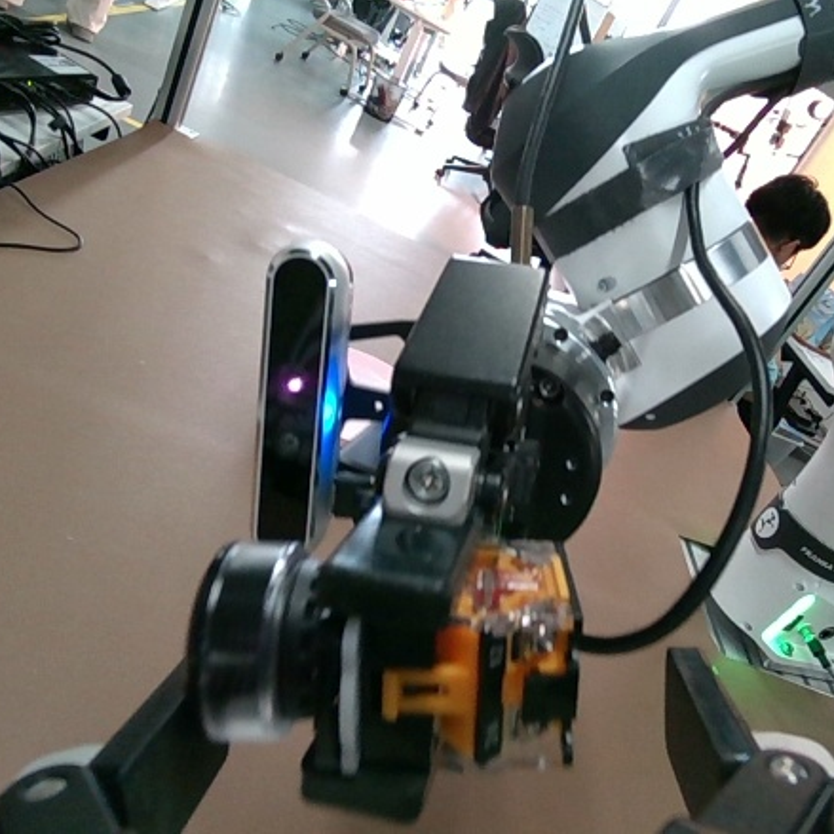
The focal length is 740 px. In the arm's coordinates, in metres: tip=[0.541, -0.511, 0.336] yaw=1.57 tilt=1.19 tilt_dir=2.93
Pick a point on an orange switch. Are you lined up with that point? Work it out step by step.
Orange switch: at (489, 652)
Going straight down, the gripper lands at: (451, 664)
Offset right in the image ≈ -0.001 m
Offset up in the image ≈ -0.012 m
Image right, in the arm's axes = (cos(yaw), sin(yaw)) = (cos(1.57), sin(1.57)) = (0.001, 1.000)
Image up, in the arm's axes = (-sin(yaw), cos(yaw)) = (-1.000, 0.001)
Move = offset right × image right + offset up × image up = -0.001 × (0.001, 1.000) + (-0.012) × (-1.000, 0.001) = (0.012, -0.001) m
Target = tip + move = (0.541, -0.511) + (0.012, -0.001) = (0.553, -0.512) m
Distance to move = √(0.012² + (-0.001)²) = 0.012 m
Lined up (within 0.02 m)? 0.012 < 0.02, so yes
